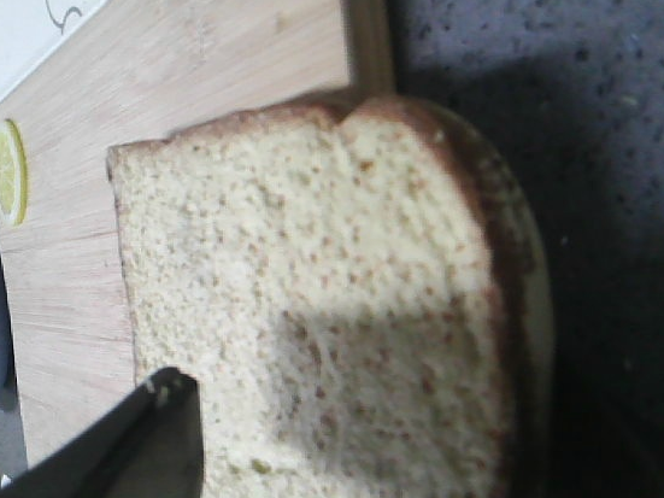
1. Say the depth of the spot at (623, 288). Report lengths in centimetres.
Roughly 11cm.
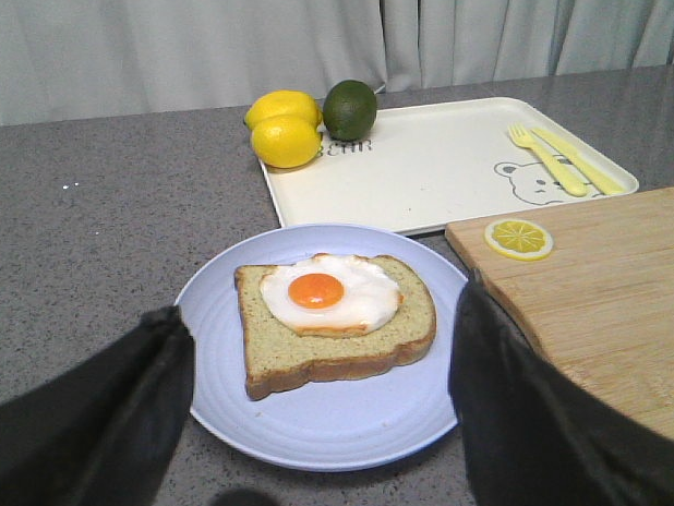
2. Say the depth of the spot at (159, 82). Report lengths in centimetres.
Roughly 71cm.
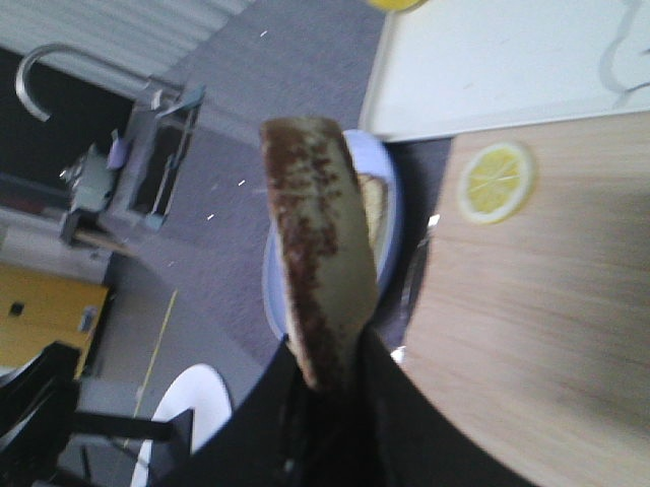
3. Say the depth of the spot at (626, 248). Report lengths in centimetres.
Roughly 25cm.
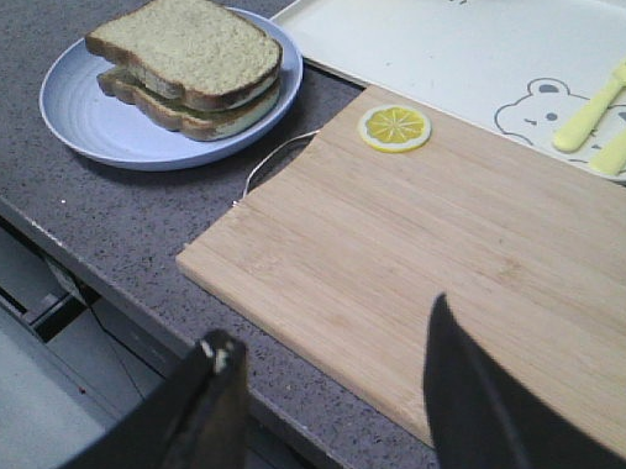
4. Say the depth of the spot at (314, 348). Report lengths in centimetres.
Roughly 37cm.
